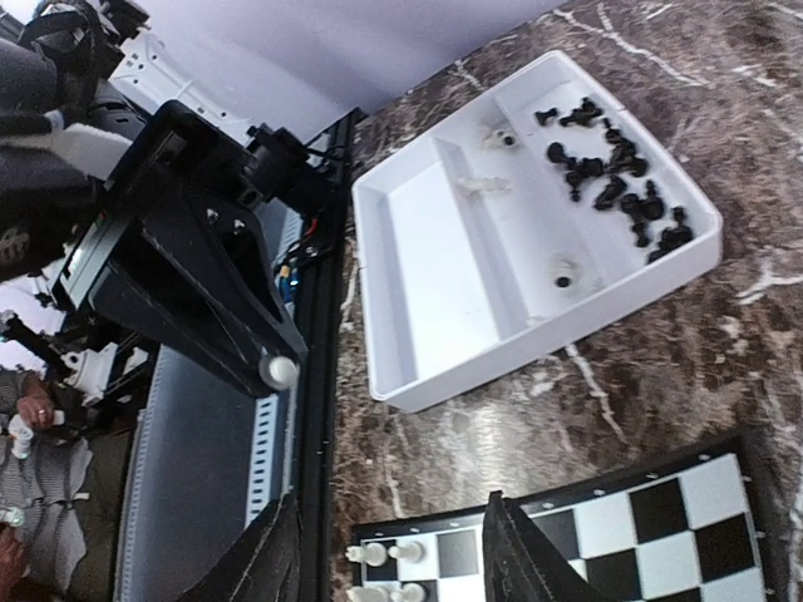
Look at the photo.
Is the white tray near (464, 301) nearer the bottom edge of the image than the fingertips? No.
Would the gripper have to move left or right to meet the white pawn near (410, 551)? Right.
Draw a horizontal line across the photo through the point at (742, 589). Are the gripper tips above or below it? Above.
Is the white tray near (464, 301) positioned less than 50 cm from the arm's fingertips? Yes.
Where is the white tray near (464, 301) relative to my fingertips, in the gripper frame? Right 6.0 cm, then down 6.3 cm, then forward 25.4 cm.
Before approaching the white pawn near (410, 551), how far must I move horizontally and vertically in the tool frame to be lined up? Right 1.3 cm, then down 17.6 cm.
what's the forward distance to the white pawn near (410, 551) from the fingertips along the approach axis 9.8 cm.
